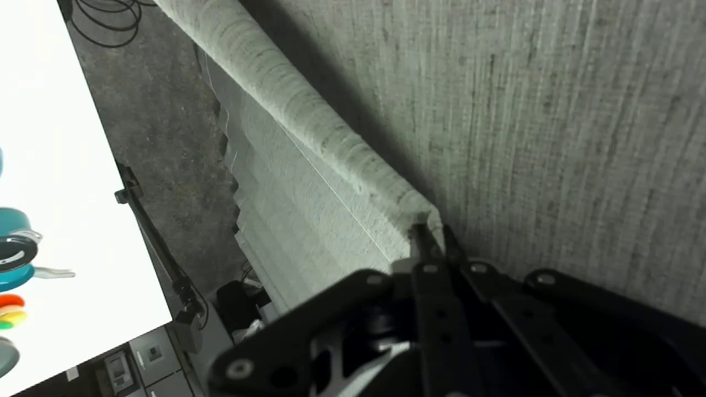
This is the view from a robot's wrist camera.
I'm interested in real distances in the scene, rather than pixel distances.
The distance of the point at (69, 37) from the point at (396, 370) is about 0.80 m.
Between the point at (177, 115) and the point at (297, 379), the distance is 2.07 m.
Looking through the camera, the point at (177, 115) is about 1.94 m away.
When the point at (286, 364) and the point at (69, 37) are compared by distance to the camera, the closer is the point at (286, 364).
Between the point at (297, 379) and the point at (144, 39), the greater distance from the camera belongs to the point at (144, 39).
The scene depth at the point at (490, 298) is 0.11 m.
